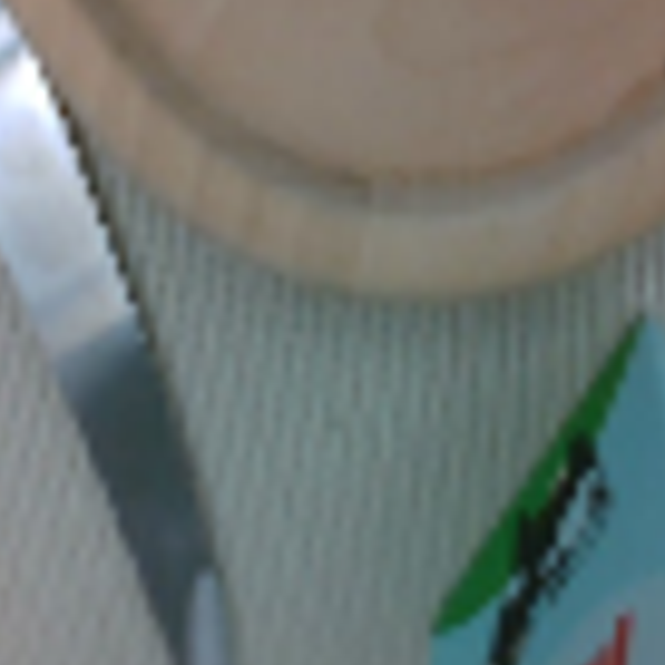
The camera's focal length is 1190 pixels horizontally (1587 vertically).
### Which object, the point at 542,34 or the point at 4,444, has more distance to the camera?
the point at 4,444

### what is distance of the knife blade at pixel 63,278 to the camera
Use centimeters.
16.9 centimeters

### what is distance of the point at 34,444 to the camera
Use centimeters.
17.8 centimeters

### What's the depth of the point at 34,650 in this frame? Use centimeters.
18.4 centimeters

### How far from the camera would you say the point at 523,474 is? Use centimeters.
17.8 centimeters

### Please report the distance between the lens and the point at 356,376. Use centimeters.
17.6 centimeters

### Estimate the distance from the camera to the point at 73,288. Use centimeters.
16.9 centimeters

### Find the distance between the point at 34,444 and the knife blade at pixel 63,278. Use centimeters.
2.1 centimeters

